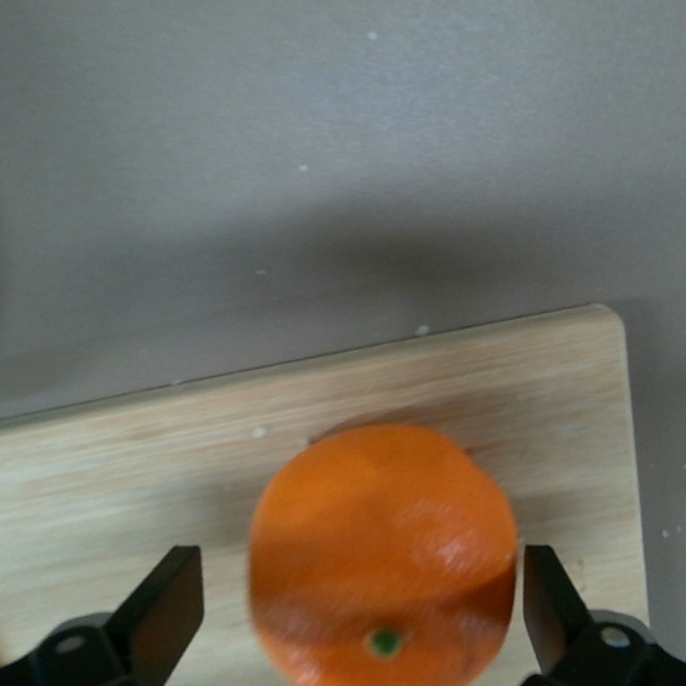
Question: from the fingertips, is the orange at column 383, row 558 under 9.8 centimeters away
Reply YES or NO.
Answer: YES

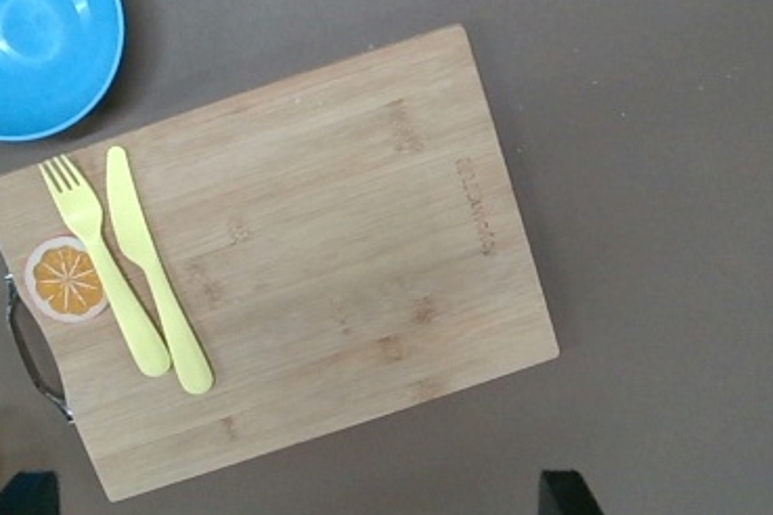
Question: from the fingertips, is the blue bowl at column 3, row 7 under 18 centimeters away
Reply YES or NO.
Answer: NO

